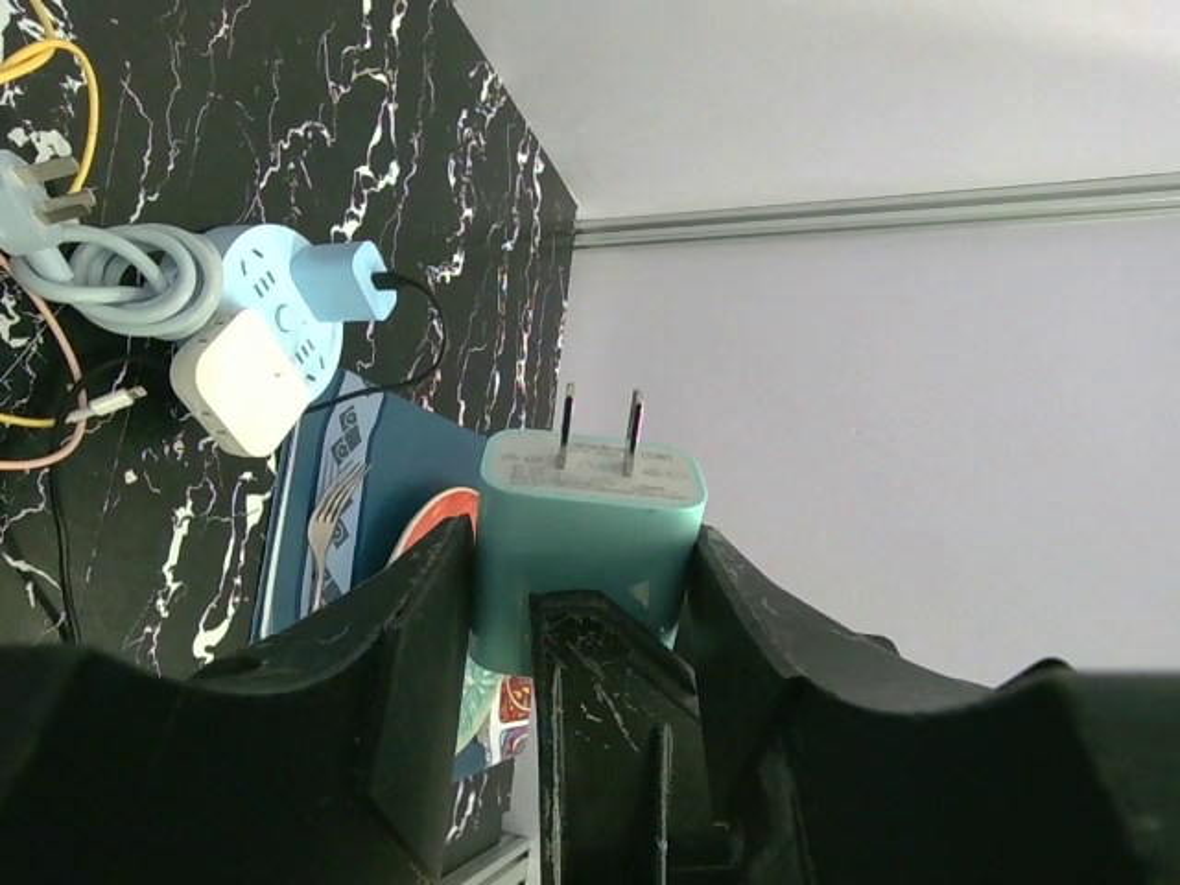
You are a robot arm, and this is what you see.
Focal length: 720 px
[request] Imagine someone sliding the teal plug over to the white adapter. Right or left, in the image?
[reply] left
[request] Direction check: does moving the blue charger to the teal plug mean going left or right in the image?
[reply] right
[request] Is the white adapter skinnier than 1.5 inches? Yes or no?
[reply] no
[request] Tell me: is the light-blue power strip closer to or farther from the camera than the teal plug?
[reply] farther
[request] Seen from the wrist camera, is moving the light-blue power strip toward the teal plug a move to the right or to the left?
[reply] right
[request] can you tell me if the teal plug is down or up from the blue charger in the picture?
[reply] down
